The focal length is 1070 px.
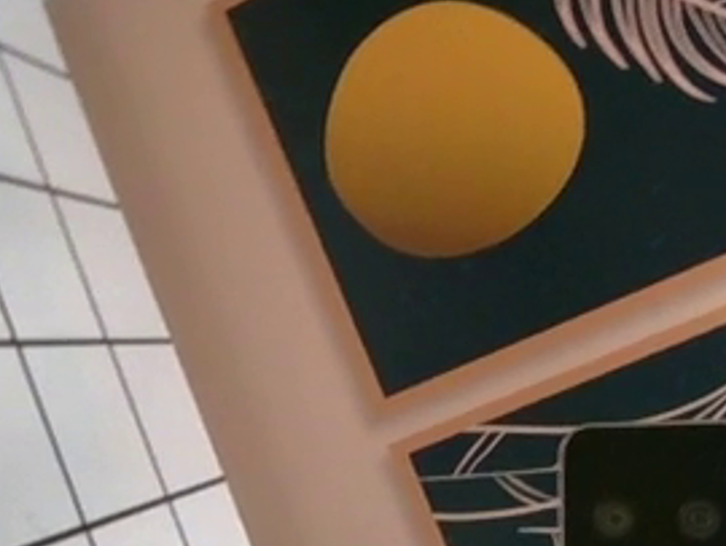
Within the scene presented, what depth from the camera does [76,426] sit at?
0.557 metres

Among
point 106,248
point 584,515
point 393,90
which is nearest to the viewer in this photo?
point 584,515

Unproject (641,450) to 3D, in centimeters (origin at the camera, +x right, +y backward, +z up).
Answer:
(6.0, -22.9, -3.9)

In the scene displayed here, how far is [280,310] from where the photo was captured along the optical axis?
769 mm

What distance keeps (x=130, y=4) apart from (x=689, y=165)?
1.390 feet

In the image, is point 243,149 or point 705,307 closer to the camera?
point 705,307

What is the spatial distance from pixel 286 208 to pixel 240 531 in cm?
23.2

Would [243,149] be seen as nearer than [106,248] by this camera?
No

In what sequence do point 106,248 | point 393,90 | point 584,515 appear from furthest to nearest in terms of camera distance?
point 393,90, point 106,248, point 584,515

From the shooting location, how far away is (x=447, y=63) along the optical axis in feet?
2.471

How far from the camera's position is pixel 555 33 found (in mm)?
737

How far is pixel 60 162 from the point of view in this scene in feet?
2.226

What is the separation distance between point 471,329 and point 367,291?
0.079 metres

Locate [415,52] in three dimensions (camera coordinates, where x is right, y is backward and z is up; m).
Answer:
(0.036, -0.760, 0.153)

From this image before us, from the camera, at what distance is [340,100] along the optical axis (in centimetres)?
77.0

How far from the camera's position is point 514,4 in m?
0.745

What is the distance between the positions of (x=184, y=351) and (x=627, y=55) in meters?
0.361

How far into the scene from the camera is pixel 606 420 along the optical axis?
71.1 centimetres

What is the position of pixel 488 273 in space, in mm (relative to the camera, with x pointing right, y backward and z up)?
(86, -737, -1)

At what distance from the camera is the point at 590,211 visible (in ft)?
2.373

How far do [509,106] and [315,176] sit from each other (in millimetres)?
144

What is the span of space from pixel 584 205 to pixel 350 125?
174mm

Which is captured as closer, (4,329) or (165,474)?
(4,329)
